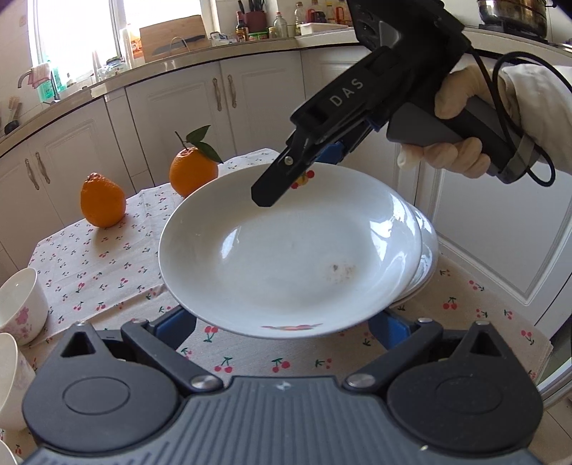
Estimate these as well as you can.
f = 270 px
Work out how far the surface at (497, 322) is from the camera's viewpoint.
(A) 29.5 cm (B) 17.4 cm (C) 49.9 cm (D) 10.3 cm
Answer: (B)
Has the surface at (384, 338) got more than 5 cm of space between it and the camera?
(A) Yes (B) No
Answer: (A)
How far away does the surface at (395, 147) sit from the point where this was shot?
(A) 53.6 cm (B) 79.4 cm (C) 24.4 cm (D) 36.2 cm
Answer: (B)
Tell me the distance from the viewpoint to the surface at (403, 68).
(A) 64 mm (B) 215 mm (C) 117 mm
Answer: (C)
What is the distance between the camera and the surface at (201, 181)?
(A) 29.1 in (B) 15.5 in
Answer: (B)
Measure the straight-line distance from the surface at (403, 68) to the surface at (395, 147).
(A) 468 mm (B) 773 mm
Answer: (B)
